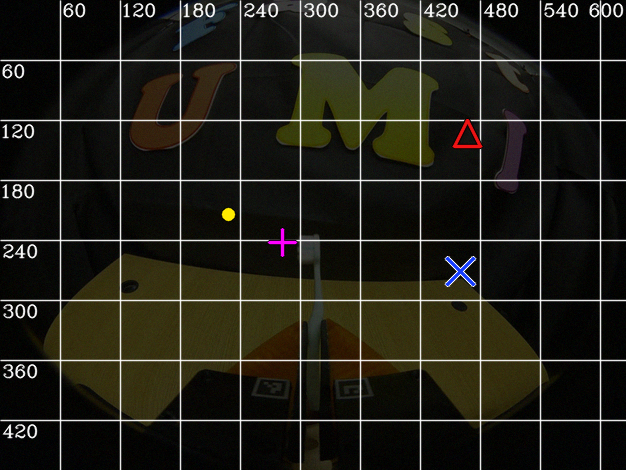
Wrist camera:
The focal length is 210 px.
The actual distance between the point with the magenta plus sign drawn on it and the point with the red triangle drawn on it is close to 0.553 metres.
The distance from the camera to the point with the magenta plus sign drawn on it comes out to 0.446 metres.
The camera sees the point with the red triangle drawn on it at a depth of 0.353 metres.
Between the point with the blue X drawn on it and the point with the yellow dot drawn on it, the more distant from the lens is the point with the blue X drawn on it.
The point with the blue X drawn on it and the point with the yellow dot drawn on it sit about 0.646 metres from each other.
